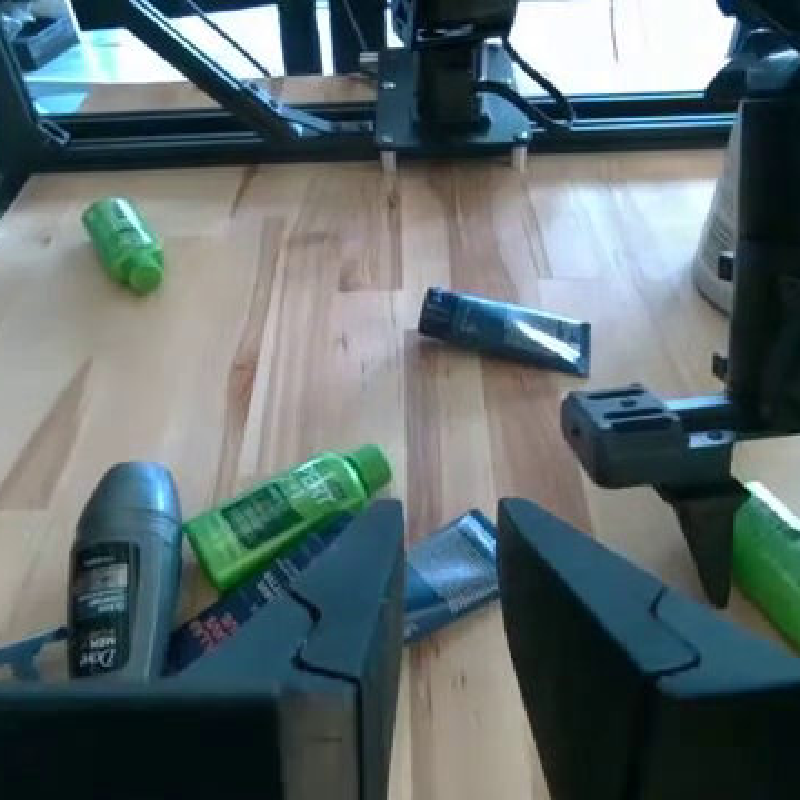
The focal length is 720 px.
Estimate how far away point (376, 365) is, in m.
0.424
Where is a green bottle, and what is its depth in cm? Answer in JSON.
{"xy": [247, 530], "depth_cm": 31.9}
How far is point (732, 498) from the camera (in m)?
0.276
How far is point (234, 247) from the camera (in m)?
0.516
